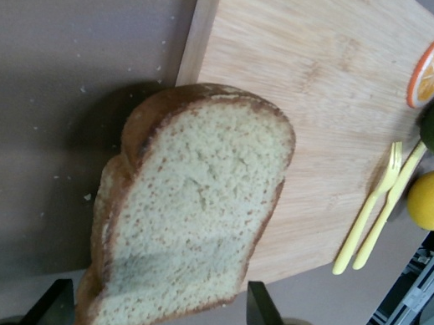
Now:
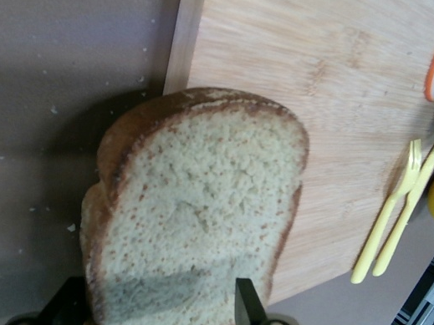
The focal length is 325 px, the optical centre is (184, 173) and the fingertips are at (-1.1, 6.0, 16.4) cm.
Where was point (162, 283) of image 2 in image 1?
[161, 252]
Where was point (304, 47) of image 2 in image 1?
[301, 49]
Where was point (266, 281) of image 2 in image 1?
[243, 265]
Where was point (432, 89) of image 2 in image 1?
[414, 96]
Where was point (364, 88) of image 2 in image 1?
[352, 91]
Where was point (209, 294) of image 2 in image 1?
[196, 269]
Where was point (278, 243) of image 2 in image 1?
[258, 230]
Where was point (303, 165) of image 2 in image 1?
[288, 162]
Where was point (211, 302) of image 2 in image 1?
[197, 278]
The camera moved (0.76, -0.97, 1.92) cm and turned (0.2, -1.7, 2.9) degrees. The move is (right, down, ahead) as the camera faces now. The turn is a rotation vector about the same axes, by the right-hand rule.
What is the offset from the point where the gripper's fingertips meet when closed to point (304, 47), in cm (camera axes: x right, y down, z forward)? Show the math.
In image 1: (301, 49)
Lens distortion: small
Corrected for the turn = (301, 49) rotated by (-0.2, 1.7, -2.9) degrees = (305, 43)
Shift in y = 43 - 47 = -4 px, too small to triangulate
Estimated depth ≈ 15.5 cm
Right of the camera = (x - centre x) · depth / focal length = (304 - 184) · 15.5 / 325 = 5.7 cm
Down from the camera = (y - centre y) · depth / focal length = (47 - 173) · 15.5 / 325 = -6.0 cm
Offset = (right, down, depth) - fingertips = (5.7, -6.0, 15.5) - (-1.1, 6.0, 16.4) = (6.8, -12.0, -0.9) cm
If I closed now, would that point be between the fingertips? no
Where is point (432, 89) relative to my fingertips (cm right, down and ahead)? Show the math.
In image 1: (414, 96)
Lens distortion: small
Corrected for the turn = (414, 96) rotated by (-0.2, 1.7, -2.9) degrees = (424, 84)
Shift in x = 424 - 432 = -8 px, too small to triangulate
Estimated depth ≈ 24.0 cm
Right of the camera ≈ 18.6 cm
Down from the camera ≈ -6.3 cm
Offset = (right, down, depth) - fingertips = (18.6, -6.3, 24.0) - (-1.1, 6.0, 16.4) = (19.7, -12.3, 7.6) cm
If I closed now, would that point be between the fingertips? no
